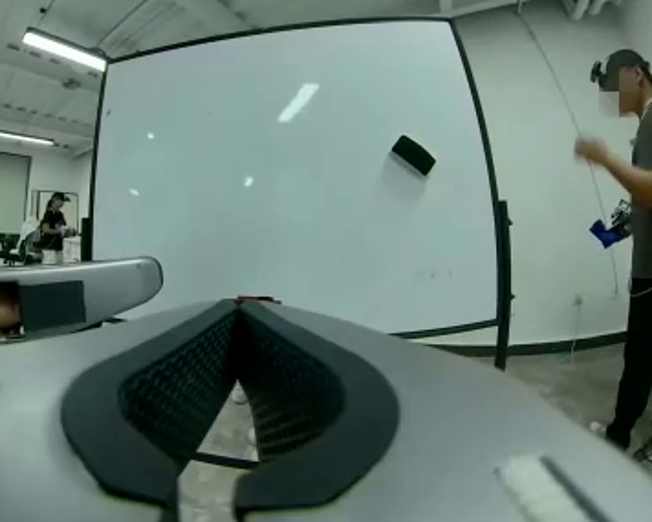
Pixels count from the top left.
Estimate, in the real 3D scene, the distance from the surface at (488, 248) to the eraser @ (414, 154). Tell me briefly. ~29.1 cm
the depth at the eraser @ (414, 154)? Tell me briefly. Looks like 63.1 cm.
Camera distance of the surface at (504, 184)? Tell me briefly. Close to 196.3 cm.
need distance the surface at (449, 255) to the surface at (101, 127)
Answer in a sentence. It's about 100.5 cm.
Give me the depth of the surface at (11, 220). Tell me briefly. 274.6 cm from the camera.
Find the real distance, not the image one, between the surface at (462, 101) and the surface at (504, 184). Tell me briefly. Roughly 166.3 cm.
